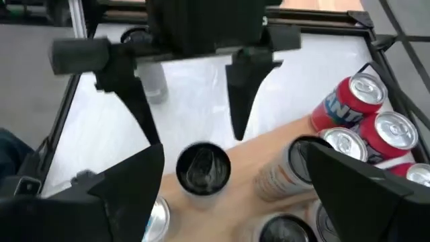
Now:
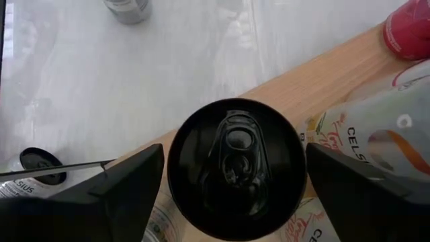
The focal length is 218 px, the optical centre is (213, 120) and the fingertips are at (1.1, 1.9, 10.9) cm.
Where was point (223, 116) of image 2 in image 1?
[198, 150]
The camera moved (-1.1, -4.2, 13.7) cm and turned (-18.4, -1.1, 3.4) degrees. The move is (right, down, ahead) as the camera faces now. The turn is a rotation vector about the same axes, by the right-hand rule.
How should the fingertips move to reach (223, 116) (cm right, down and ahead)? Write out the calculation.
Same point in image 1: (198, 150)
Lens distortion: small
Without the rotation = (198, 150) rotated by (18.4, 1.1, -3.4) degrees = (202, 80)
Shift in y = 80 - 116 = -36 px
Pixels from centre = 80 - 120 = -40 px
Depth = (focal length * move down - pixels from centre * move ahead) / shift = (218 * (-4.2) - (-40) * 13.7) / (-36) = (-915.6 - (-548)) / (-36) = -367.6 / (-36) = 10.2 cm
Right of the camera = (x - centre x) * depth / focal length = (223 - 213) * 10.2 / 218 = 0.5 cm
Down from the camera = (y - centre y) * depth / focal length = (116 - 120) * 10.2 / 218 = -0.2 cm
Offset = (right, down, depth) - fingertips = (0.5, -0.2, 10.2) - (1.1, 1.9, 10.9) = (-0.6, -2.1, -0.7) cm
Between the fingers? no
